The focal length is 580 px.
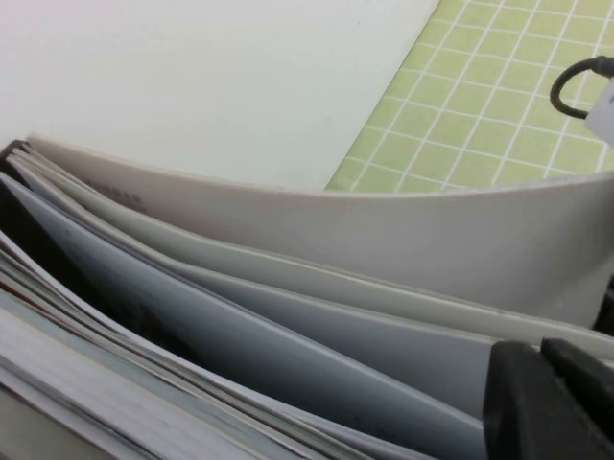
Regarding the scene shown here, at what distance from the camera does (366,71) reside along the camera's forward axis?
498mm

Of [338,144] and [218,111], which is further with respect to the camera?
[338,144]

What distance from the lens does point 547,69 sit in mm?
535

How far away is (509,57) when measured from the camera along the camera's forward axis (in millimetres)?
552

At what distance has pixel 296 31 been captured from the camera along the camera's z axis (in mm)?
386

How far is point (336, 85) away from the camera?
459 mm

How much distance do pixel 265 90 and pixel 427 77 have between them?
0.778 feet

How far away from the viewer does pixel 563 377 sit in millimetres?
98

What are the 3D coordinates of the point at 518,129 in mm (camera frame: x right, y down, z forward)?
(178, -90, 500)

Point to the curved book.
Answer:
[432, 230]

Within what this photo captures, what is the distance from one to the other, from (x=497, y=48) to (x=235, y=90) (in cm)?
32.4

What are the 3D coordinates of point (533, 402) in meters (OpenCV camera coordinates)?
(0.034, 0.025, 0.089)

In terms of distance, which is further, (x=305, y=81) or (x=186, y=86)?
(x=305, y=81)

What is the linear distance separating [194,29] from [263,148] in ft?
0.353

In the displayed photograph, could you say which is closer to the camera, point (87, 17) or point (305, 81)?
point (87, 17)

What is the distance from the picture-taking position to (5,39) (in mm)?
218

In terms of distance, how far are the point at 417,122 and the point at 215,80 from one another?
0.250 meters

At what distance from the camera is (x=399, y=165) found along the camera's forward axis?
1.646ft
